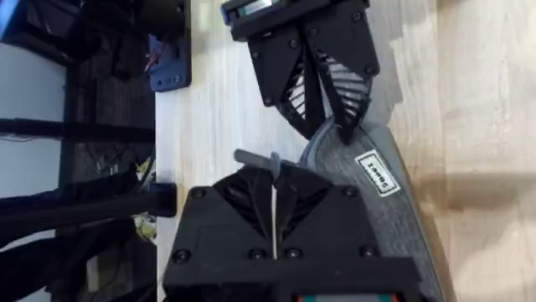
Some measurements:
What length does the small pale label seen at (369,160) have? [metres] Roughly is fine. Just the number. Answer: 0.04
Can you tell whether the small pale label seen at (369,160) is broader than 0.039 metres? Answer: no
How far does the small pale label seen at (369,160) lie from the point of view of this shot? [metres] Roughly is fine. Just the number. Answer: 0.24
